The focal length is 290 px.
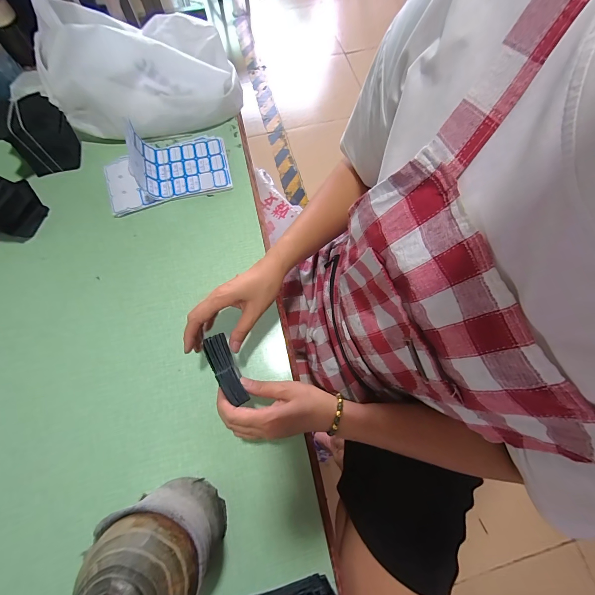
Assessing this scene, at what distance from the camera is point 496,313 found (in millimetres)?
196

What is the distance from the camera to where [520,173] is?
0.172m

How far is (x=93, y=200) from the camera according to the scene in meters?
0.534

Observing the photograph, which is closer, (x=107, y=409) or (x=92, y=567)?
(x=92, y=567)

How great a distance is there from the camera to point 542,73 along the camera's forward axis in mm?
156

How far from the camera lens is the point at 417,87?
20.6cm

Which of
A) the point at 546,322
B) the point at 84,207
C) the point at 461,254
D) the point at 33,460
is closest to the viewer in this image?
the point at 546,322

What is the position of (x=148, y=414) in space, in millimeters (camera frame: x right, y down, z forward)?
(-208, 165, 405)

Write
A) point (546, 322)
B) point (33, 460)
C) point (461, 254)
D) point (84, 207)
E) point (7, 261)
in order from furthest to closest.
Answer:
point (84, 207) → point (7, 261) → point (33, 460) → point (461, 254) → point (546, 322)

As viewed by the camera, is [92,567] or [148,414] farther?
[148,414]

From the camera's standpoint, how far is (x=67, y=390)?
1.350ft

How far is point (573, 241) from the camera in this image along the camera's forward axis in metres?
0.161

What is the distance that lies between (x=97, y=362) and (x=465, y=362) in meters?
0.471

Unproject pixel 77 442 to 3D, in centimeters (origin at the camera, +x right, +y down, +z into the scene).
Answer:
(-29.6, 19.5, 39.0)

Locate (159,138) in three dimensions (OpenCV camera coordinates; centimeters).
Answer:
(-26.9, -30.9, 56.2)

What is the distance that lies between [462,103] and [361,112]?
16.5 centimetres

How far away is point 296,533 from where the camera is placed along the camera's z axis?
362 millimetres

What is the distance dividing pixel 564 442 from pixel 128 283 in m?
0.541

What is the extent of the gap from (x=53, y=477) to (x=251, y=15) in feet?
8.424

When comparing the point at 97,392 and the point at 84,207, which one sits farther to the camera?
the point at 84,207

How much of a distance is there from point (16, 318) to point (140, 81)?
43.5cm

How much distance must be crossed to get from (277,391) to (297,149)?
5.402 feet

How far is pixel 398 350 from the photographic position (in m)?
0.325
